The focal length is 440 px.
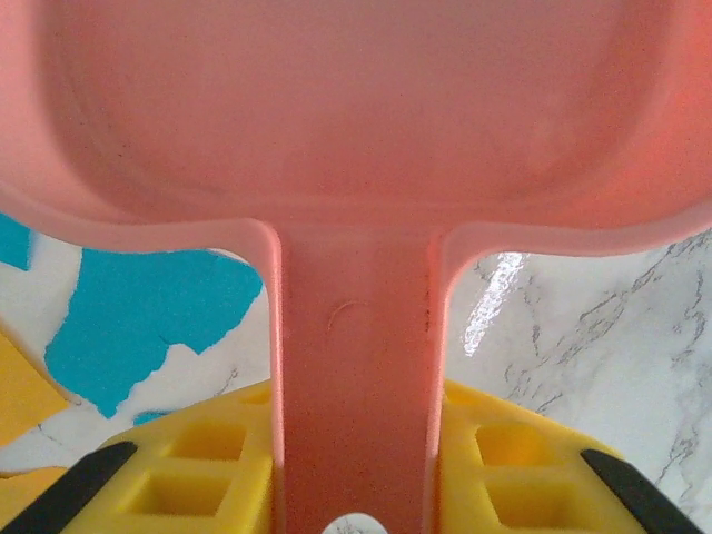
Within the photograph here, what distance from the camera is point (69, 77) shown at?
0.089 m

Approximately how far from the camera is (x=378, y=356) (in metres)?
0.062

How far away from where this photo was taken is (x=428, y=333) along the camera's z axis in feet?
0.200

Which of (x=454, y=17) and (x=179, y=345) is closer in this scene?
(x=454, y=17)

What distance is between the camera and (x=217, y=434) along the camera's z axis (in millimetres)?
66

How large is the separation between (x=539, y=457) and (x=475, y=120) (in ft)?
0.222

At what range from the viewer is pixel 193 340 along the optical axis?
138mm

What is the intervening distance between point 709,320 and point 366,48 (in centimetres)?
13.3

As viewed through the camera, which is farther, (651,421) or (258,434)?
(651,421)

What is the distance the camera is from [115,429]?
0.504ft

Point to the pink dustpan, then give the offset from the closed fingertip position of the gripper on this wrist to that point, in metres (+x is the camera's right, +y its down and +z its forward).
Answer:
(356, 111), offset (-0.001, -0.063, 0.000)

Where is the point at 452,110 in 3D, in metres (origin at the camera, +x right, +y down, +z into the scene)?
(0.021, -0.034, 0.095)

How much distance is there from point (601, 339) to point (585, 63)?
0.086 meters

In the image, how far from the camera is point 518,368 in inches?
5.60

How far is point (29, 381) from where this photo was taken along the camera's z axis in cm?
14.4

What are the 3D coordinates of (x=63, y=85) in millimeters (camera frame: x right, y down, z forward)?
(-59, -37, 88)

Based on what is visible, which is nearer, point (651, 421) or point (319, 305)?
point (319, 305)

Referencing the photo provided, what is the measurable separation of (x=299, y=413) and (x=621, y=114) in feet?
0.293
